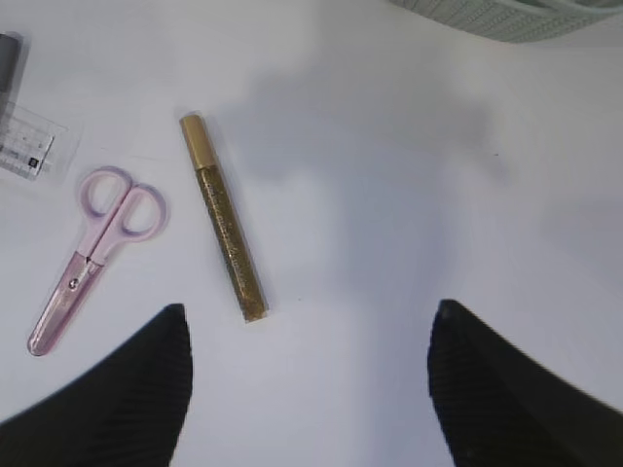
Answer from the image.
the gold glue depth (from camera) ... 28.5 cm
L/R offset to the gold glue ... left: 4.8 cm
